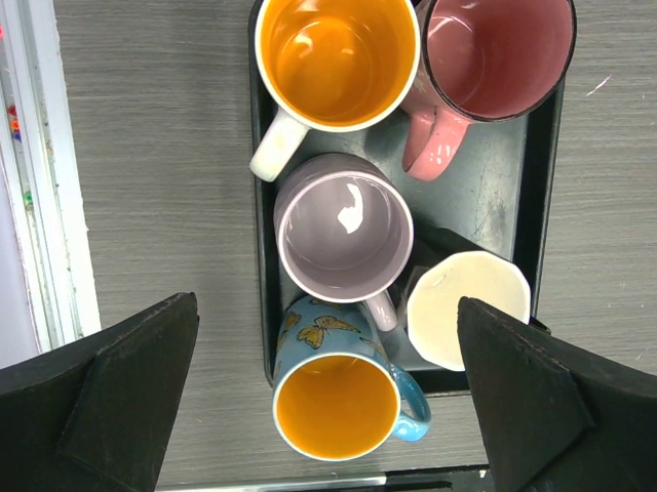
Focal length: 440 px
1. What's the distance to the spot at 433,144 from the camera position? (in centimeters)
26.0 cm.
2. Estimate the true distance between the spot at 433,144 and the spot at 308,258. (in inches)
6.4 in.
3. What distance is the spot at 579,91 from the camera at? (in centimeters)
36.6 cm.
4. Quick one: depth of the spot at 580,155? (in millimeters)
381 mm.
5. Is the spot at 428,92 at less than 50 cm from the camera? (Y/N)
Y.
